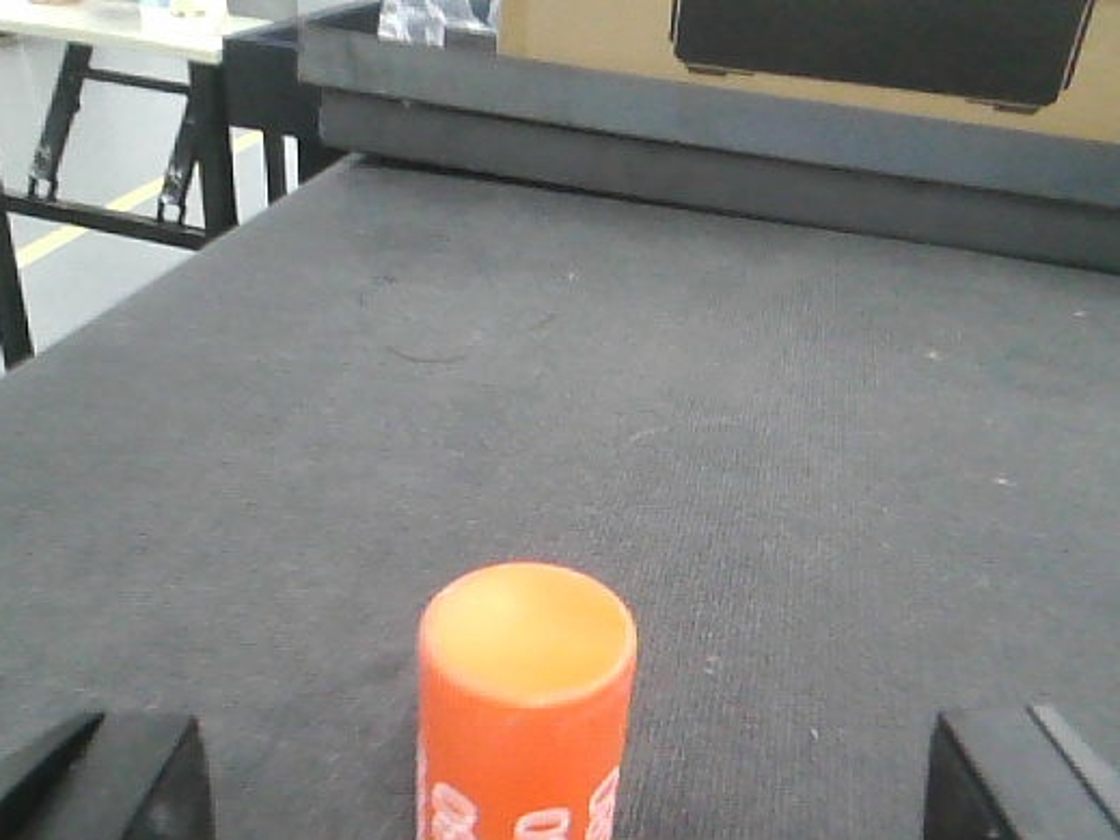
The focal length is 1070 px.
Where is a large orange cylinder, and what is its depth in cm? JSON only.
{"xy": [525, 646], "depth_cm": 21.5}
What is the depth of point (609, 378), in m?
0.498
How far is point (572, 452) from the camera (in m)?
0.439
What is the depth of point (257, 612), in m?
0.340
